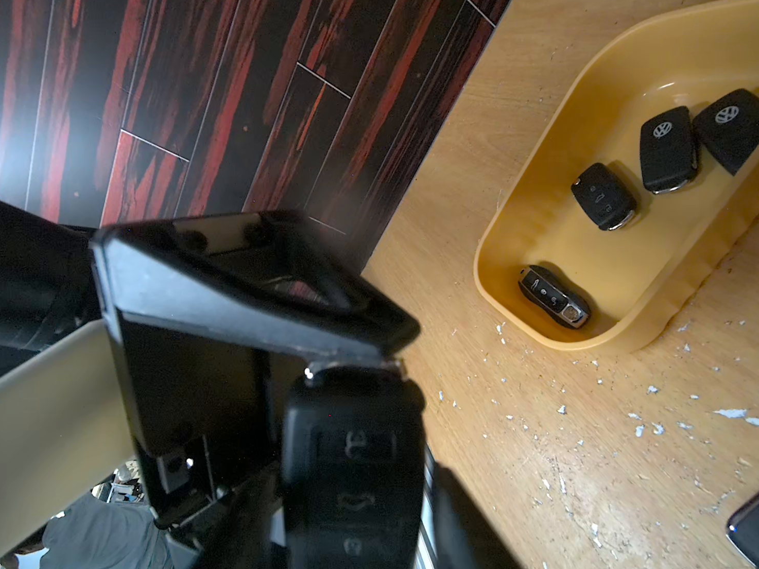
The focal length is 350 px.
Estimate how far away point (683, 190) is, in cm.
27.3
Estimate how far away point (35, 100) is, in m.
0.546
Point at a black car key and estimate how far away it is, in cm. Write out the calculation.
Pixel: (349, 467)
Endpoints: (280, 484), (423, 486)
Apparent size = √((423 - 280)² + (486 - 484)²) = 143 px
Real size ≈ 3.6 cm
Distance from the camera = focal length × real size / apparent size = 350 × 3.6 / 143 = 8.8 cm
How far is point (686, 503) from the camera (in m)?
0.225
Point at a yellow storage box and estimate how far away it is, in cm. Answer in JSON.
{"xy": [489, 242], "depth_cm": 36.0}
